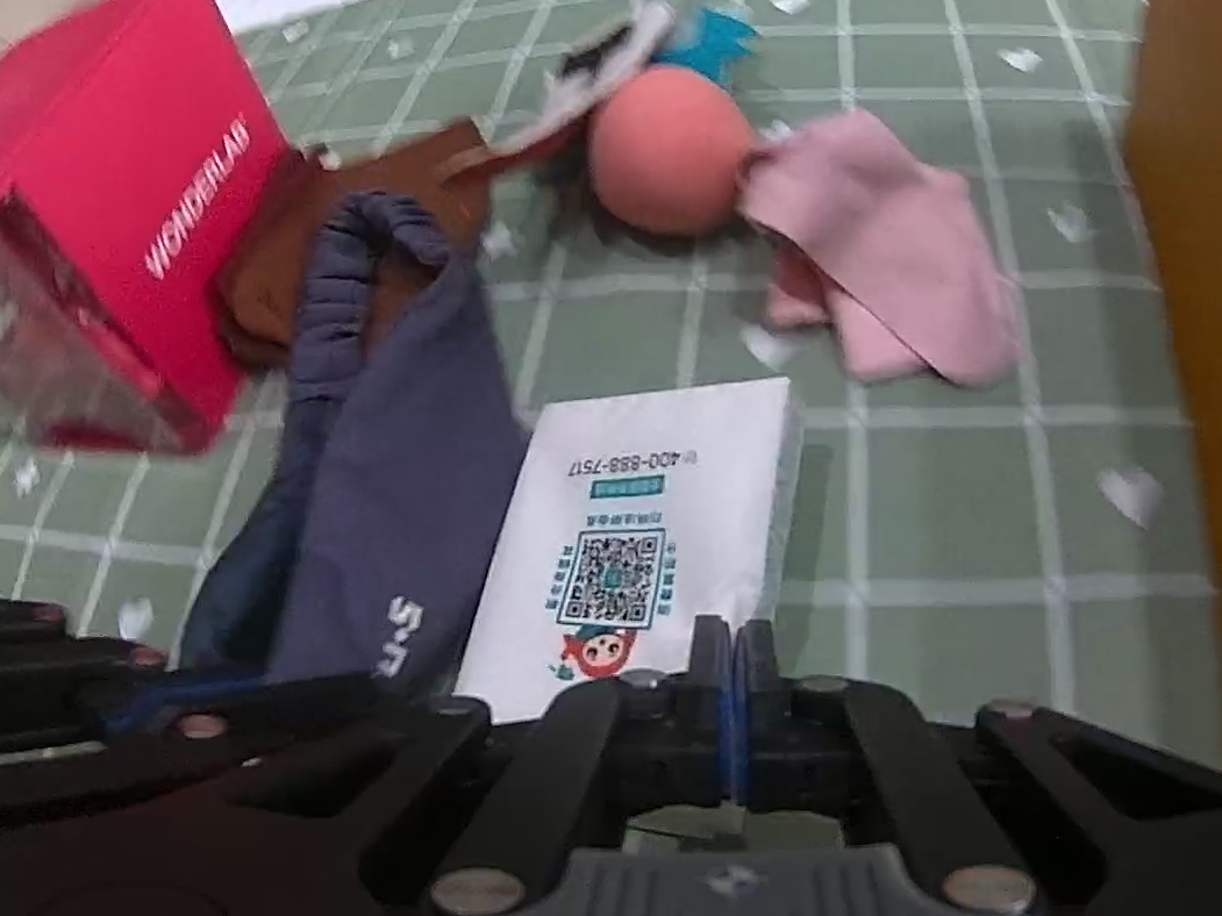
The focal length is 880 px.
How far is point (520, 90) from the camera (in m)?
0.337
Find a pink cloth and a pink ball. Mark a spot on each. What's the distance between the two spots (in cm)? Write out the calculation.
Pink cloth: pixel (881, 251), depth: about 23.0 cm
Pink ball: pixel (669, 142), depth: about 24.2 cm
Offset in the image plane: about 6.8 cm
Depth offset = 24.2 - 23.0 = 1.2 cm
Distance = sqrt(offset in the image plane^2 + depth offset^2) = sqrt(6.8^2 + 1.2^2) = 6.9 cm
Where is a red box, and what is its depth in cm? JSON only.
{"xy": [62, 230], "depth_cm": 17.7}
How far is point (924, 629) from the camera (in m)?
0.195
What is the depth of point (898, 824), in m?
0.065
